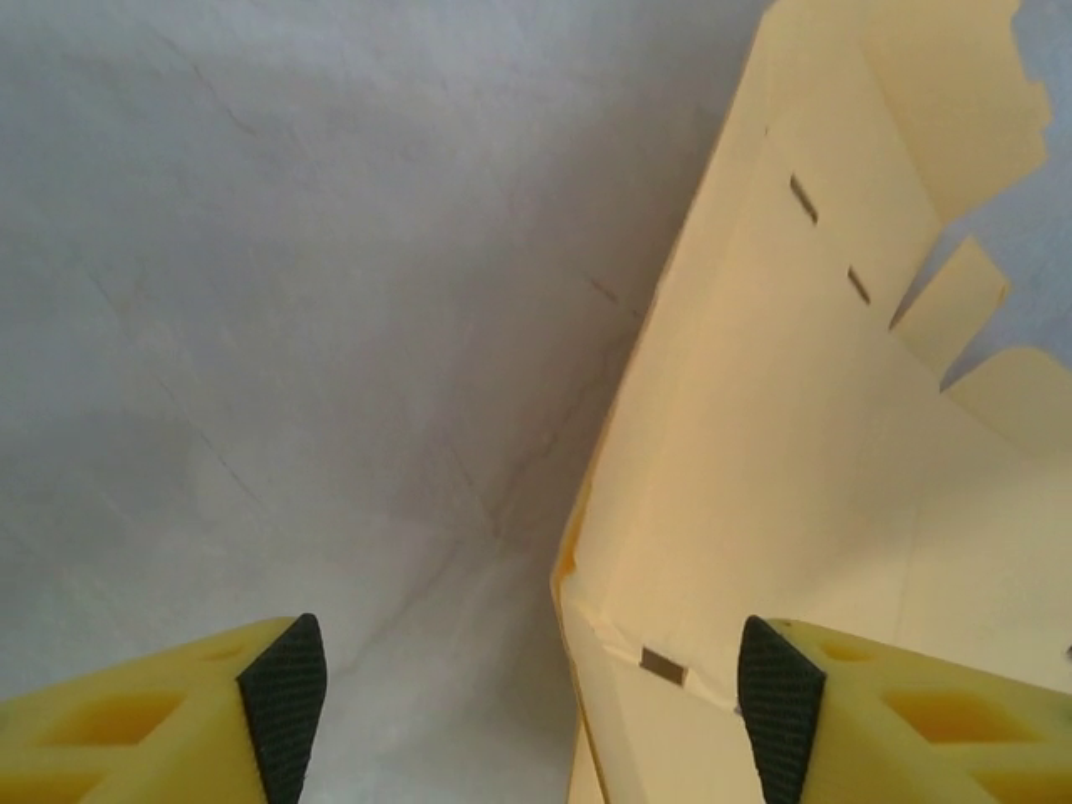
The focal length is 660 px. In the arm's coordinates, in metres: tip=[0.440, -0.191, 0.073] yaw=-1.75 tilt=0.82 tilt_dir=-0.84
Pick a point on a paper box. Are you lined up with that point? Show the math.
Paper box: pixel (791, 468)
Going straight down, the gripper lands at: (392, 609)
Error right in the image ≈ 0.129 m
Error up in the image ≈ 0.033 m
Image right, in the arm's axes = (cos(yaw), sin(yaw)) = (cos(-1.75), sin(-1.75)) = (-0.178, -0.984)
Image up, in the arm's axes = (-sin(yaw), cos(yaw)) = (0.984, -0.178)
Move = error right × image right + error up × image up = 0.129 × (-0.178, -0.984) + 0.033 × (0.984, -0.178) = (0.010, -0.133) m
Target = tip + move = (0.440, -0.191) + (0.010, -0.133) = (0.450, -0.324) m
Length of the move = √(0.010² + (-0.133)²) = 0.133 m
Lined up (within 0.02 m)? 0.133 ≥ 0.02, so no
